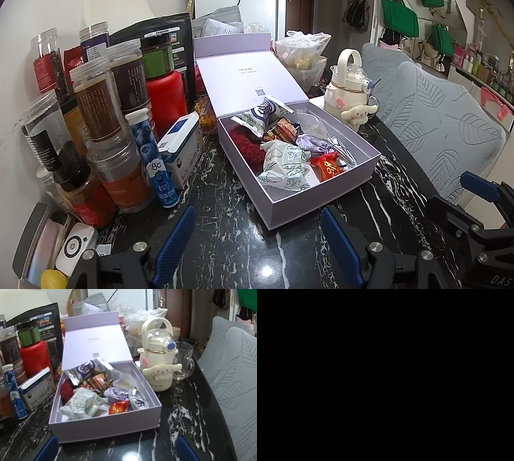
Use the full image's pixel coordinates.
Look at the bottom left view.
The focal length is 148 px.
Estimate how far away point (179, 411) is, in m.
0.341
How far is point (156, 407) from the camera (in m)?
0.277
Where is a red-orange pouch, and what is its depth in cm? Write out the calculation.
Location: (119, 407)
Edge pixels: (108, 409), (129, 405)
Apparent size = sqrt((129 - 108)^2 + (409 - 405)^2) = 21 px
Physical size: about 4.8 cm
Distance from the camera = focal length * physical size / apparent size = 148 * 4.8 / 21 = 33.8 cm
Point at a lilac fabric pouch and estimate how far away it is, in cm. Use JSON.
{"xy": [118, 393], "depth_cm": 36.0}
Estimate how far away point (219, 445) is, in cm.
24.4
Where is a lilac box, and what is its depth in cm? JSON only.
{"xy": [104, 428], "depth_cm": 28.2}
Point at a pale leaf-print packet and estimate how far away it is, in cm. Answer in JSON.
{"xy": [84, 404], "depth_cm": 30.5}
